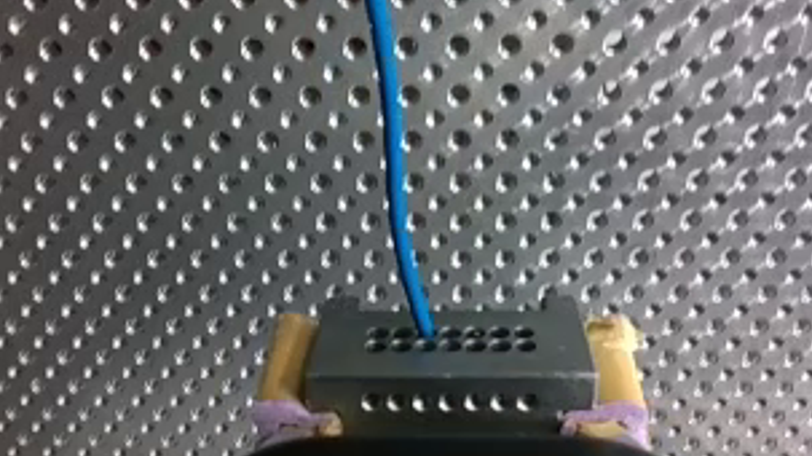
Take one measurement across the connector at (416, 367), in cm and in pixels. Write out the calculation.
True size: about 4.0 cm
Edge pixels: (304, 367), (590, 367)
Size in the image = 590 - 304 = 286 px
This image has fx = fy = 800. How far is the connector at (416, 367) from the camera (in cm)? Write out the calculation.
Depth = focal length * true size / size in the image = 800 * 4.0 / 286 = 11.2 cm
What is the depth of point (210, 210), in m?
0.355
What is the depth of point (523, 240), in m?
0.362
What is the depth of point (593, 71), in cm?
31.5
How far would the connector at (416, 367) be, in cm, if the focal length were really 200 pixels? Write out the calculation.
Depth = focal length * true size / size in the image = 200 * 4.0 / 286 = 2.8 cm
